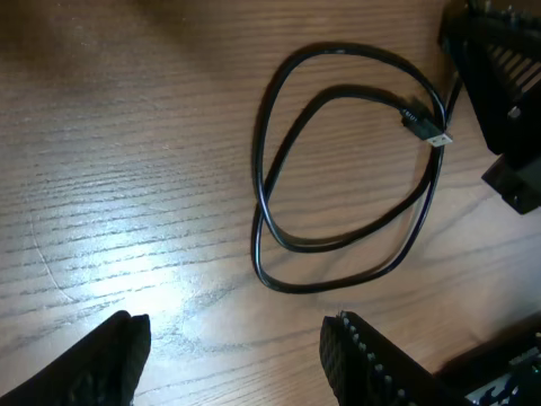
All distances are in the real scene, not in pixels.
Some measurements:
[request] Straight-line distance, the spot at (111,359) to the spot at (418,35)?
[reply] 22.8 cm
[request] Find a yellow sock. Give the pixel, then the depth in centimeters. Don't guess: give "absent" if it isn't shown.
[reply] absent
[request] Find the distance between the spot at (432,179) and the camera.
[reply] 27.1 cm
[request] I need to know: is the silver-tipped plug over 30 cm from the camera? (yes/no)
Don't guess: give "absent" if it isn't shown.
[reply] no
